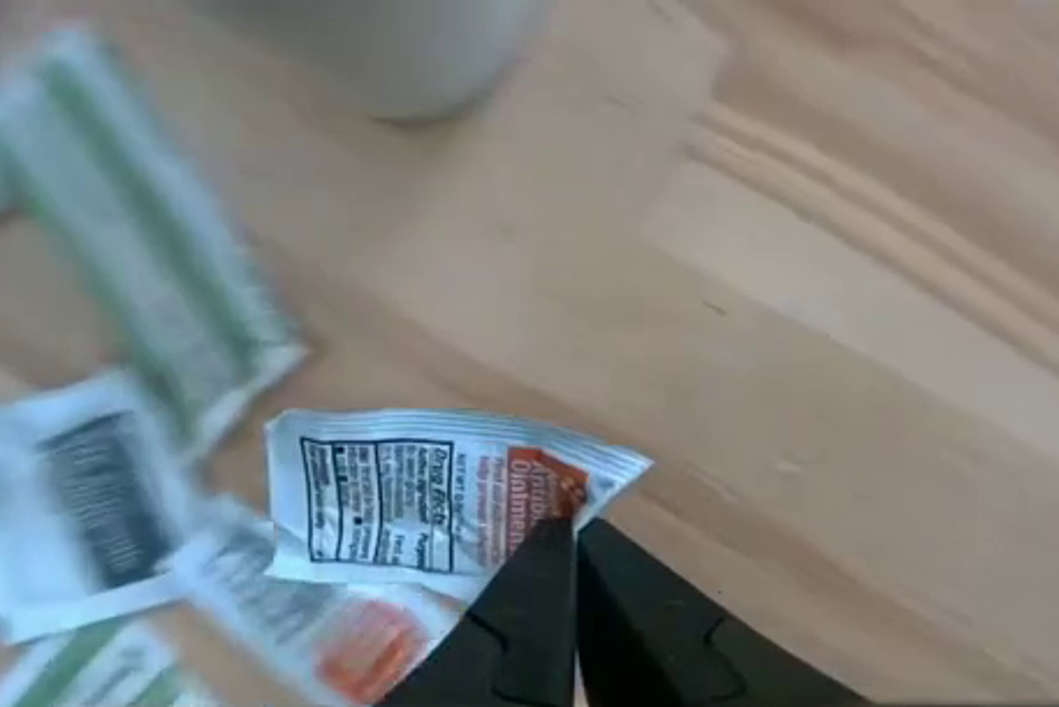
Can u tell how long the green-and-white strip seen at [103, 177] is
(Unit: m) Roughly is fine. Answer in JSON.
Answer:
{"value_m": 0.08}
